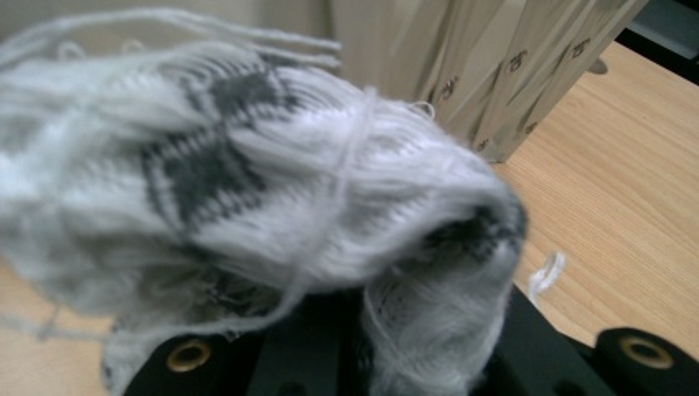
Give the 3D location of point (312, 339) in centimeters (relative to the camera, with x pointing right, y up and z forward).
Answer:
(-0.6, -2.5, 6.3)

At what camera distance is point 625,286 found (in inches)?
8.05

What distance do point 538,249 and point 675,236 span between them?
0.370ft

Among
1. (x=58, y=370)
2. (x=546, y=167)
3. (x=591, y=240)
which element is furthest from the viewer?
(x=546, y=167)

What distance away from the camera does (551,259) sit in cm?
20.4

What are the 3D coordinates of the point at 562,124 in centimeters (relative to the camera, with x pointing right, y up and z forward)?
(17.2, 5.9, 28.7)

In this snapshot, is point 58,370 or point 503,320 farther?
point 58,370

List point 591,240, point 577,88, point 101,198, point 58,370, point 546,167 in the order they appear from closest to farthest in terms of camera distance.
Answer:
1. point 101,198
2. point 58,370
3. point 591,240
4. point 546,167
5. point 577,88

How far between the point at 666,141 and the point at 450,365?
0.362 metres

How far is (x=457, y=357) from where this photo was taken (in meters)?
0.062

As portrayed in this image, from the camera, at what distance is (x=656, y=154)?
290 mm

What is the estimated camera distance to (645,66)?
38.9cm

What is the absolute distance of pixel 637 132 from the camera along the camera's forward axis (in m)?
0.304

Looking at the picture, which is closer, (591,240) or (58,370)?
(58,370)

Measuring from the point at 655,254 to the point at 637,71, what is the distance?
9.98 inches

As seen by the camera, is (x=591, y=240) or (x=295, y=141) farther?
(x=591, y=240)

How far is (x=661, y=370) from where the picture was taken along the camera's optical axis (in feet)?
0.181

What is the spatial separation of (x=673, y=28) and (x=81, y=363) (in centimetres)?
202.5

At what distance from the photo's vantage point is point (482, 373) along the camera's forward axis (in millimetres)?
63

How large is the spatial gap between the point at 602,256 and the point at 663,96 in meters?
0.254

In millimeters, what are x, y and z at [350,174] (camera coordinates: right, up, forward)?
(0, 4, 56)

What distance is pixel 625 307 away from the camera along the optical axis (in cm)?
19.6

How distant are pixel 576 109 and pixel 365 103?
31.6 cm
